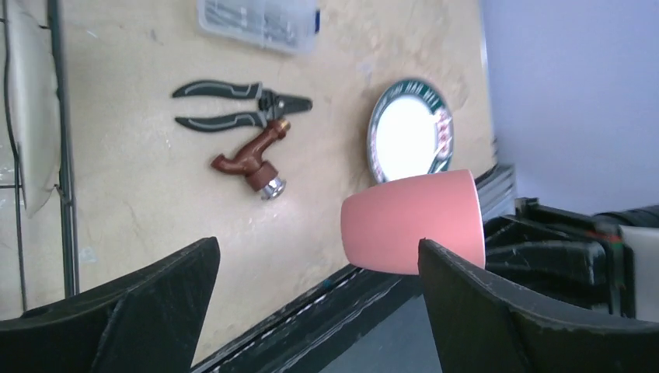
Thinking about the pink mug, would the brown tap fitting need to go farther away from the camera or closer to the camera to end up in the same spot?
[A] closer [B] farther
A
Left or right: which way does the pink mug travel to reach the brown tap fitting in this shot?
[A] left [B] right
A
